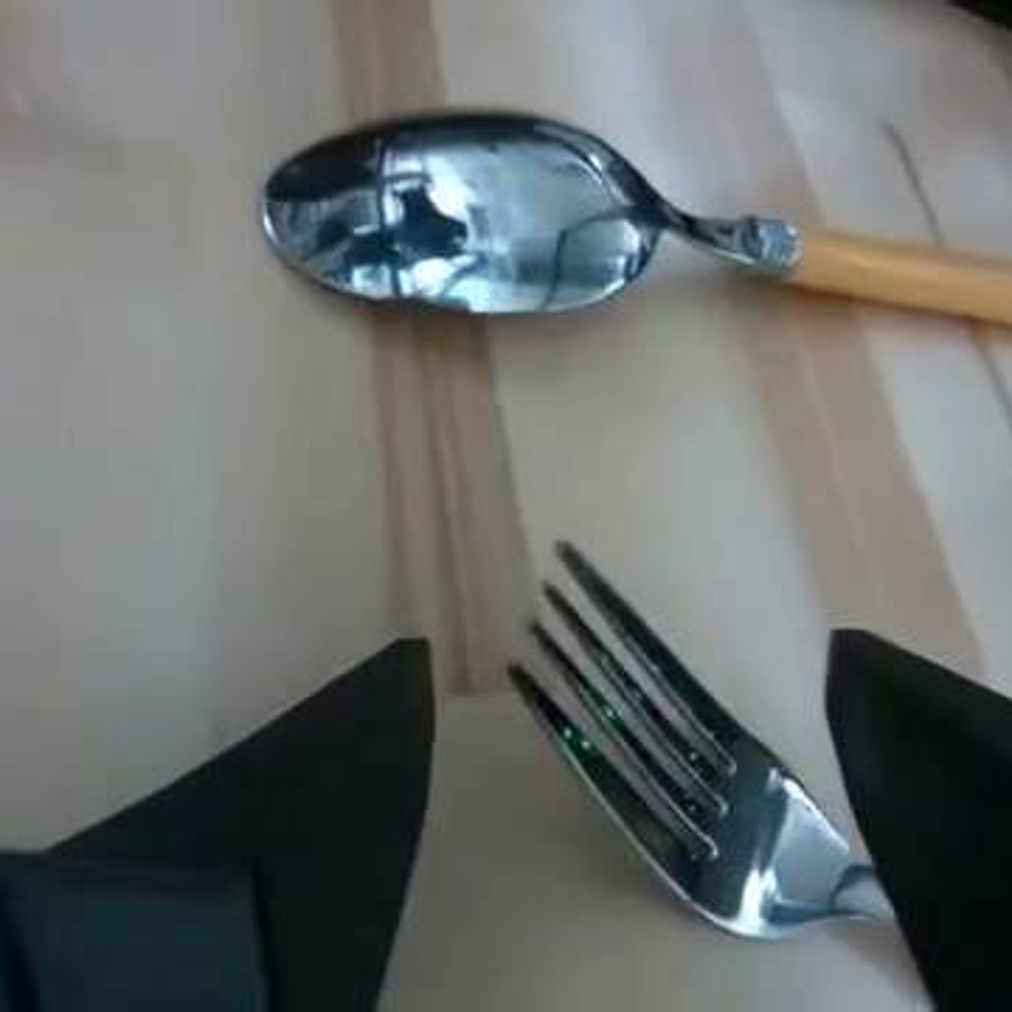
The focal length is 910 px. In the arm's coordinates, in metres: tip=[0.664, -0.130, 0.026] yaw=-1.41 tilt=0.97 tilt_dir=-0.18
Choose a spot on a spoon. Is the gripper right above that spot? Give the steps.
Spoon: pixel (473, 212)
Spot straight below the gripper: (567, 714)
Error right in the picture ≈ -0.022 m
Error up in the picture ≈ 0.073 m
Picture right, in the arm's axes = (cos(yaw), sin(yaw)) = (cos(-1.41), sin(-1.41)) = (0.160, -0.987)
Picture up, in the arm's axes = (-sin(yaw), cos(yaw)) = (0.987, 0.160)
Move = error right × picture right + error up × picture up = -0.022 × (0.160, -0.987) + 0.073 × (0.987, 0.160) = (0.069, 0.033) m
New position = tip + move = (0.664, -0.130) + (0.069, 0.033) = (0.733, -0.097) m
Distance to move = √(0.069² + 0.033²) = 0.076 m
Lined up (within 0.02 m)? 0.076 ≥ 0.02, so no
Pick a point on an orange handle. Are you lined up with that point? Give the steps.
Orange handle: pixel (917, 276)
Spot straight below the gripper: (567, 714)
Error right in the picture ≈ 0.080 m
Error up in the picture ≈ 0.105 m
Picture right, in the arm's axes = (cos(yaw), sin(yaw)) = (cos(-1.41), sin(-1.41)) = (0.160, -0.987)
Picture up, in the arm's axes = (-sin(yaw), cos(yaw)) = (0.987, 0.160)
Move = error right × picture right + error up × picture up = 0.080 × (0.160, -0.987) + 0.105 × (0.987, 0.160) = (0.116, -0.062) m
New position = tip + move = (0.664, -0.130) + (0.116, -0.062) = (0.780, -0.192) m
Distance to move = √(0.116² + (-0.062)²) = 0.132 m
Lined up (within 0.02 m)? 0.132 ≥ 0.02, so no
